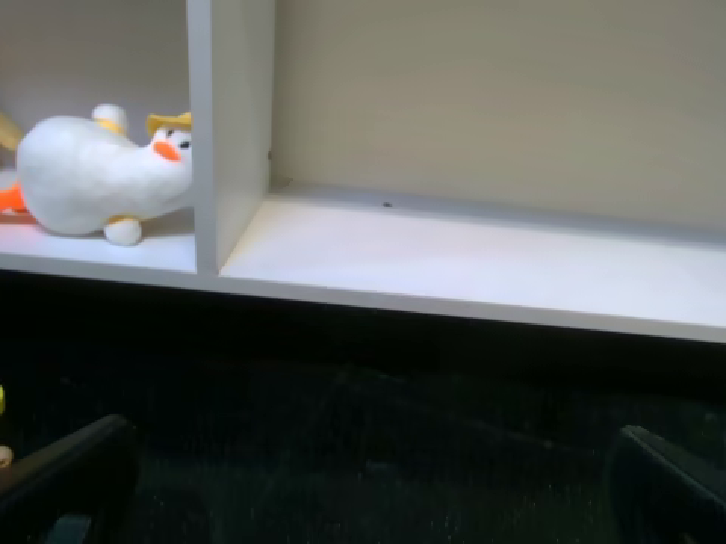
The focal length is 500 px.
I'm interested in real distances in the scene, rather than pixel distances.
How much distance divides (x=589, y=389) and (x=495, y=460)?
116 millimetres

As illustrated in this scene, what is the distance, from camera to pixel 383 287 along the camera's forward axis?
318 mm

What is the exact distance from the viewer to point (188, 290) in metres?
0.445

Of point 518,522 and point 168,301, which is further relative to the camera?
point 168,301

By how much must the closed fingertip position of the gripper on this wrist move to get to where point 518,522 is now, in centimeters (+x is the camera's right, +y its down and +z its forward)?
(8.3, 10.6, 16.8)

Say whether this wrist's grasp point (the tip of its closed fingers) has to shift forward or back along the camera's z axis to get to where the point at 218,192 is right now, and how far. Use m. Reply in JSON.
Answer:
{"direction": "forward", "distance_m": 0.189}

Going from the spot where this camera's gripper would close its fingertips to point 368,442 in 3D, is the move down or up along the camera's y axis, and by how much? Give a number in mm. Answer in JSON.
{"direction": "down", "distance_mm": 75}

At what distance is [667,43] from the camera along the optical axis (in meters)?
0.421

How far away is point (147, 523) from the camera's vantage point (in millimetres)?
250

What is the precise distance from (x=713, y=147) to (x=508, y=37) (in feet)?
0.754

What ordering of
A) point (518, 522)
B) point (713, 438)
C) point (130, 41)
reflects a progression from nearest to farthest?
point (518, 522)
point (713, 438)
point (130, 41)

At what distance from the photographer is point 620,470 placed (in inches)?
3.64

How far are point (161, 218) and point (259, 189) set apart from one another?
0.082 meters

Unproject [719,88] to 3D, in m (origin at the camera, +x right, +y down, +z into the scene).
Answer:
(0.321, -0.166, 0.438)

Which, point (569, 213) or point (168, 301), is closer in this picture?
point (168, 301)

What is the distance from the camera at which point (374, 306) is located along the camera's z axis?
12.53 inches

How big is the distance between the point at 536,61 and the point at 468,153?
9.6 centimetres

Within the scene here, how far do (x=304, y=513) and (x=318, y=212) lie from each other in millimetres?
238

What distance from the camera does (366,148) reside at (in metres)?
0.463

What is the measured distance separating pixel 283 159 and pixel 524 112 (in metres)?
0.225

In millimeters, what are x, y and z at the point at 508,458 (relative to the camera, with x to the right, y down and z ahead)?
(91, 117, 307)

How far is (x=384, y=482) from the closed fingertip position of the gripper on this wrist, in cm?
20.5

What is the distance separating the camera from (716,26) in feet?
1.365

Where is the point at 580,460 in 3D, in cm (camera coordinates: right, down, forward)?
(13.8, 12.0, 31.0)

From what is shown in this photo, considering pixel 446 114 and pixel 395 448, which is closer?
pixel 395 448

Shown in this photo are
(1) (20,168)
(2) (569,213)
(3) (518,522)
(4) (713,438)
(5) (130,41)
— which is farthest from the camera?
(2) (569,213)

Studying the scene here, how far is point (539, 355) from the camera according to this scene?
15.88 inches
